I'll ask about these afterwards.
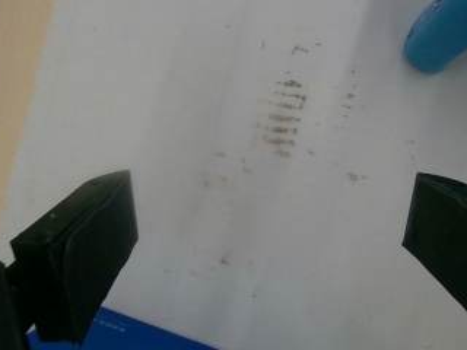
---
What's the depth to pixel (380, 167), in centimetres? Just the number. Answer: 28.5
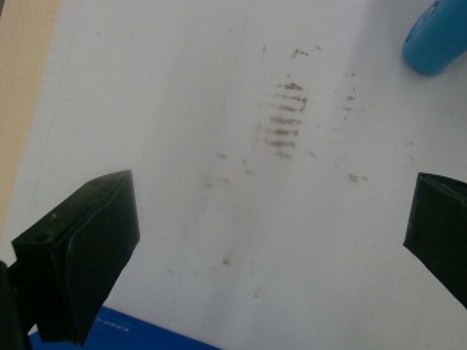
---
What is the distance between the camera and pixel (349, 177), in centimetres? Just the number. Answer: 29.3
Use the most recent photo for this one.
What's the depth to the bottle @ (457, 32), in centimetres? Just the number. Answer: 21.4
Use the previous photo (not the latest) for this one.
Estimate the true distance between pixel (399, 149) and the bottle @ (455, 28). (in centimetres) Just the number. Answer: 10.5
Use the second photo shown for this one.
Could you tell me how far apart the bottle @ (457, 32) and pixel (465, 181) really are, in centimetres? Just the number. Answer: 13.3
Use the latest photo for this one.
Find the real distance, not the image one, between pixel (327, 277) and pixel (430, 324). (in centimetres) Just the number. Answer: 9.9
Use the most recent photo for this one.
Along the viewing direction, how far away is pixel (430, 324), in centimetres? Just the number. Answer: 27.9
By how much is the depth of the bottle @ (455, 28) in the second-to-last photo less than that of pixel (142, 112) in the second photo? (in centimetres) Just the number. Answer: 11.4
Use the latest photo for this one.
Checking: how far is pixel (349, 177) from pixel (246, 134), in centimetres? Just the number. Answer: 10.6
